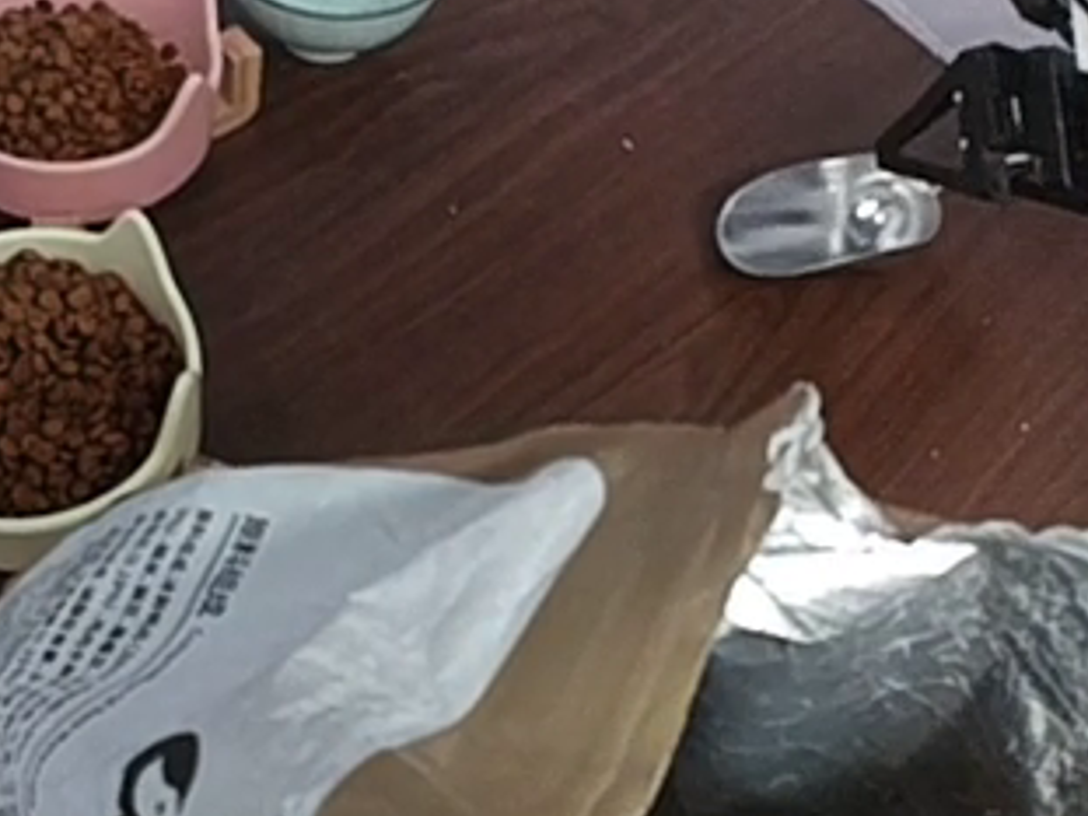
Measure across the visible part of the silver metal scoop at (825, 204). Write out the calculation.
Actual size: about 4.9 cm
Endpoints: (817, 163), (837, 266)
Apparent size = sqrt((837 - 817)^2 + (266 - 163)^2) = 105 px
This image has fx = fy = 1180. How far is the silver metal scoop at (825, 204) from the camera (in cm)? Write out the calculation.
Distance from the camera = focal length * actual size / apparent size = 1180 * 4.9 / 105 = 55.1 cm
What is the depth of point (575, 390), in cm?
50.1
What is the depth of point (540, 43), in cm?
61.2
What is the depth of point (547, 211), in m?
0.550
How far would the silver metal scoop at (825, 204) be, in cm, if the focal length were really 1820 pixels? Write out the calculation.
Distance from the camera = focal length * actual size / apparent size = 1820 * 4.9 / 105 = 84.9 cm
